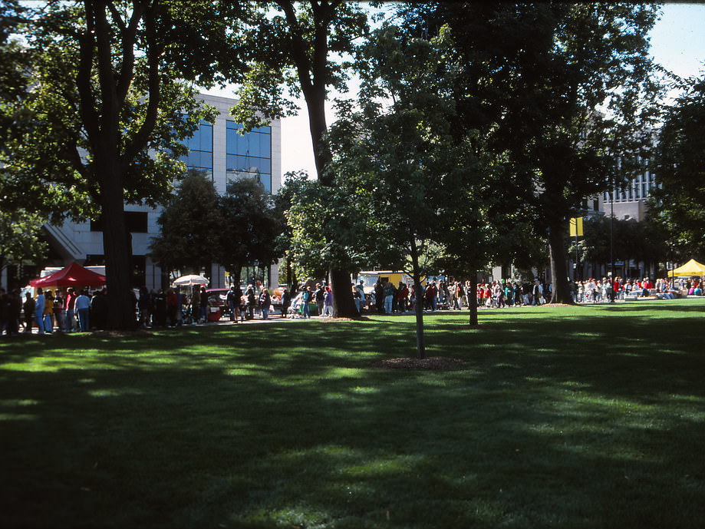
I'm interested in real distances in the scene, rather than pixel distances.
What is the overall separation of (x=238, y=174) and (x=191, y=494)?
2242 inches

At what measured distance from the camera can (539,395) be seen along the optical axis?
386 inches

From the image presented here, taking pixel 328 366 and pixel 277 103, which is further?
pixel 277 103

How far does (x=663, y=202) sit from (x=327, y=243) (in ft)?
29.0

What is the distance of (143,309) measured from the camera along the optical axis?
102 feet

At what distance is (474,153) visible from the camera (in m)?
17.0

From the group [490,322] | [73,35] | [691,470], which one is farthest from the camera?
[490,322]

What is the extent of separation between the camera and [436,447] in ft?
21.8

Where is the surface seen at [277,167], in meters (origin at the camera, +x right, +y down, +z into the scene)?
(-7.06, -9.08, 64.22)

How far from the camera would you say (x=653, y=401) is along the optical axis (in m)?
9.12

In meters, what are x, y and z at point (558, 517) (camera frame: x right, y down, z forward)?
(1.39, 1.71, 4.61)

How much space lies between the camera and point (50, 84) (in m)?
2.86

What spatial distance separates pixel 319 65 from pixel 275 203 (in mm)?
25603

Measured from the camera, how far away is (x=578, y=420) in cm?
795

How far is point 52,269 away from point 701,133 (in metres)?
37.9

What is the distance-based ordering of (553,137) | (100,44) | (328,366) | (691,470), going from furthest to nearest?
(553,137), (100,44), (328,366), (691,470)

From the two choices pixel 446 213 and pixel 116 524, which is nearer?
pixel 116 524

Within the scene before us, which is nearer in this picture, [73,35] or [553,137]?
[73,35]

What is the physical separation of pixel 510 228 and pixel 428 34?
31.7ft

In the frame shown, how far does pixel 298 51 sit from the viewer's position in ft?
89.7

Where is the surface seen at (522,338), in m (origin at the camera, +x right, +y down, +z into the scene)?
(4.96, 2.17, 19.89)

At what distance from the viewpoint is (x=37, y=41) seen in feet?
5.61

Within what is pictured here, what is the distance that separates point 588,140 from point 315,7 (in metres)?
15.4
